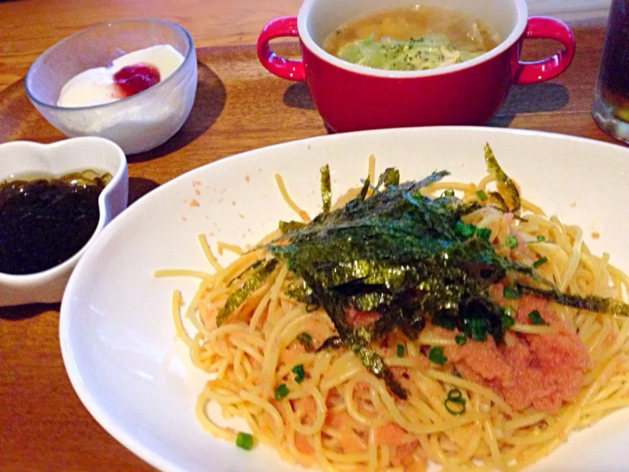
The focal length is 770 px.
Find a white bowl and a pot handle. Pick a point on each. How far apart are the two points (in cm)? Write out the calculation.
White bowl: at (129, 111), depth ≈ 38.0 cm
Pot handle: at (550, 62), depth ≈ 36.2 cm
Difference in the image plane ≈ 20.3 cm
Depth difference = 38.0 - 36.2 = 1.8 cm
Straight-line distance = sqrt(difference in the image plane^2 + depth difference^2) = sqrt(20.3^2 + 1.8^2) = 20.4 cm
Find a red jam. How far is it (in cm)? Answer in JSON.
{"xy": [135, 78], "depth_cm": 40.3}
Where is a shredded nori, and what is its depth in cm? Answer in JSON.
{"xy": [246, 289], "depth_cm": 31.4}
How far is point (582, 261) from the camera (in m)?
0.325
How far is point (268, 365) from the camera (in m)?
0.303
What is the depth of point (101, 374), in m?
0.294
